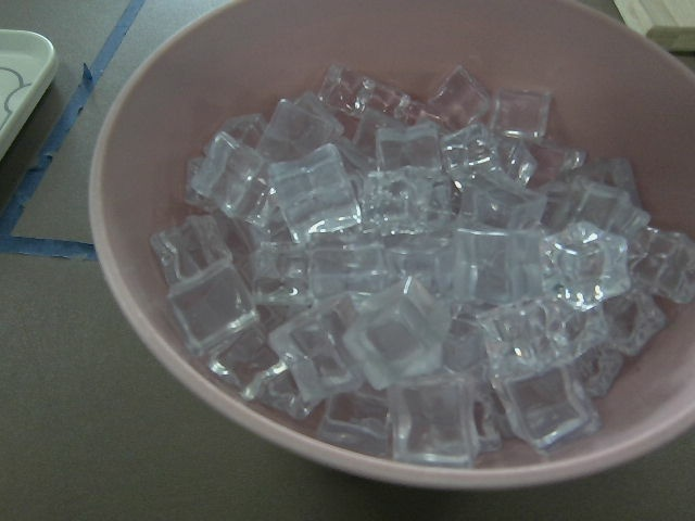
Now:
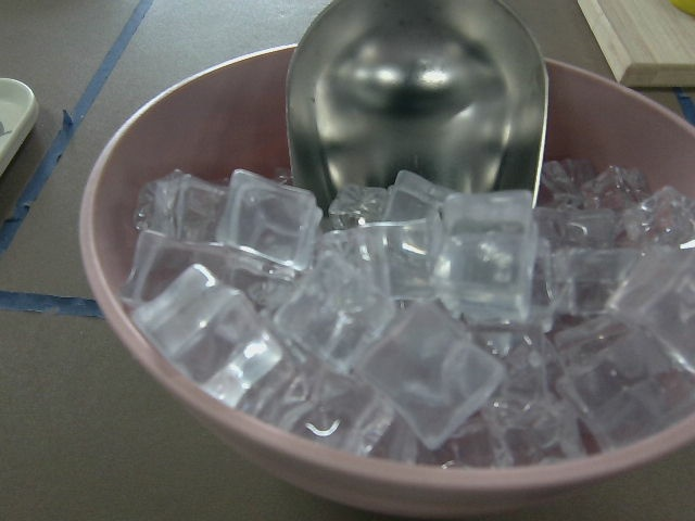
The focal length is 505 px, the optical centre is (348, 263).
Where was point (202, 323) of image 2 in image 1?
moved
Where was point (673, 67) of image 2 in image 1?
[694, 31]
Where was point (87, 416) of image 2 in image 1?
[119, 357]
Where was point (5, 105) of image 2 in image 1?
[24, 58]
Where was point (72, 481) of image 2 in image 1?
[106, 418]
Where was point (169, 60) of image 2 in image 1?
[188, 17]
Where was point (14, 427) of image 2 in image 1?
[46, 366]
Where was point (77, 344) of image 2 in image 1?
[106, 289]
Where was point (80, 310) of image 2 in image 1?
hidden
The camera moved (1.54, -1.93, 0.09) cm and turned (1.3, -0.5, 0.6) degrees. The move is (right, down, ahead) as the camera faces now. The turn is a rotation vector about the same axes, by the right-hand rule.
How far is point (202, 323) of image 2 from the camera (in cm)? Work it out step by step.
Same point in image 1: it moved, so can't triangulate
Estimated depth: about 14.3 cm
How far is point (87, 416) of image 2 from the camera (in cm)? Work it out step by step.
Same point in image 1: (119, 357)
Lens distortion: small
With the camera's turn undone = (119, 357) rotated by (-1.3, 0.5, -0.6) degrees = (124, 371)
Parallax in y = 371 - 416 = -45 px
Pixels from centre = 371 - 263 = 108 px
Depth = (focal length * move down - pixels from centre * move ahead) / parallax = (505 * (-1.93) - 108 * 0.09) / (-45) = (-974.65 - 9.72) / (-45) = -984.37 / (-45) = 21.9 cm
